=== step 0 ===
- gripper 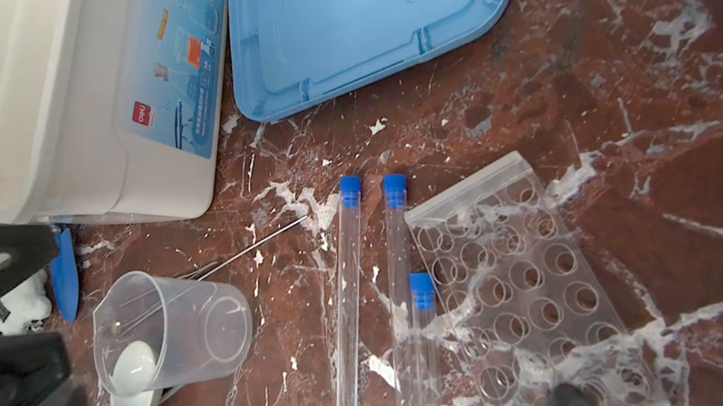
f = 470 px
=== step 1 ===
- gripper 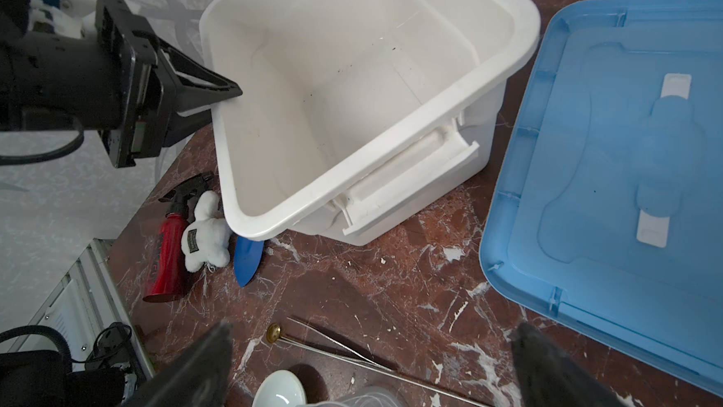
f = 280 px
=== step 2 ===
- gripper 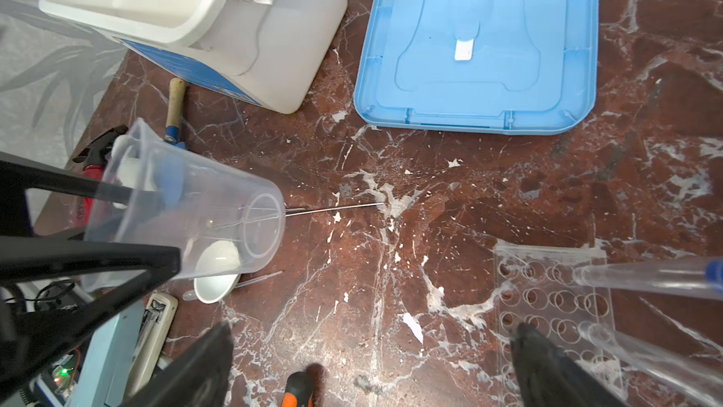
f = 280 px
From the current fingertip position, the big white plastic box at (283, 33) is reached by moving nine centimetres left, eight centimetres up and twenty-eight centimetres forward.
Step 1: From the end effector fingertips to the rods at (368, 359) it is twenty-three centimetres.
